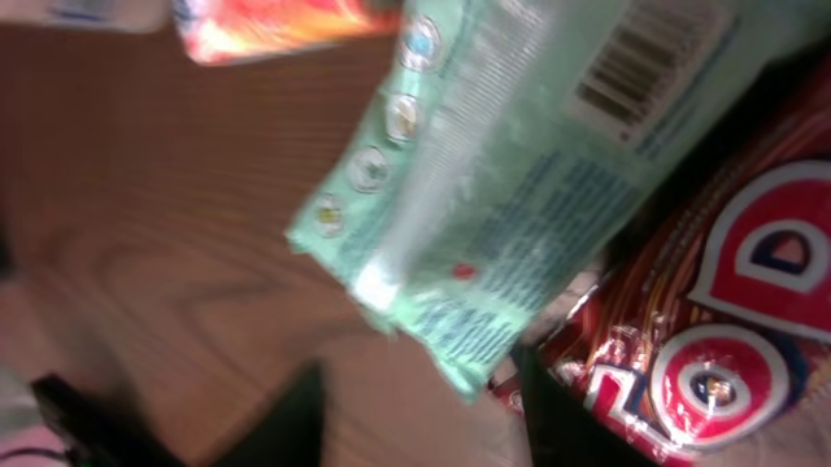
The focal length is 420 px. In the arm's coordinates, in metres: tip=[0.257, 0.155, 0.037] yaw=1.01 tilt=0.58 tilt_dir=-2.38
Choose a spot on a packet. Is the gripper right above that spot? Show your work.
Packet: pixel (691, 352)
Spot straight below the gripper: (460, 337)
Error right in the picture ≈ 0.052 m
Error up in the picture ≈ 0.011 m, after correcting for the viewing angle (in raw pixels, the point is below the landing spot)
Picture right, in the arm's axes = (cos(yaw), sin(yaw)) = (cos(1.01), sin(1.01)) = (0.532, 0.847)
Picture up, in the arm's axes = (-sin(yaw), cos(yaw)) = (-0.847, 0.532)
Move = error right · picture right + error up · picture up = 0.052 · (0.532, 0.847) + 0.011 · (-0.847, 0.532) = (0.018, 0.050) m
Target = tip + move = (0.257, 0.155) + (0.018, 0.050) = (0.275, 0.205) m
Distance to move = √(0.018² + 0.050²) = 0.053 m
Lined up (within 0.02 m)? 0.053 ≥ 0.02, so no
